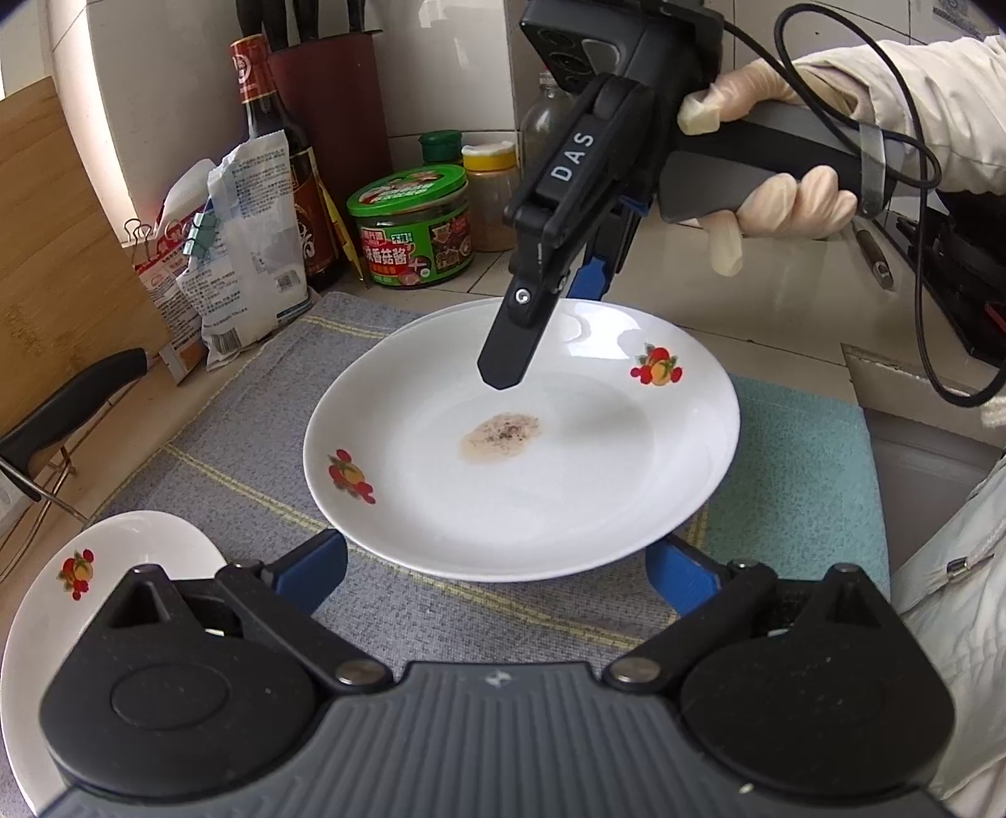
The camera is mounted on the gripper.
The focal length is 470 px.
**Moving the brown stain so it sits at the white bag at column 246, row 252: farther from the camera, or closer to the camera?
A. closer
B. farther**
B

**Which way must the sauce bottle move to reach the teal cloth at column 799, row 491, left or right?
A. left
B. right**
B

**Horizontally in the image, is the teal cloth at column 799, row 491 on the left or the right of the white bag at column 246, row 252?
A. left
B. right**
B

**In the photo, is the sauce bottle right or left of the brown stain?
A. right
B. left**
B

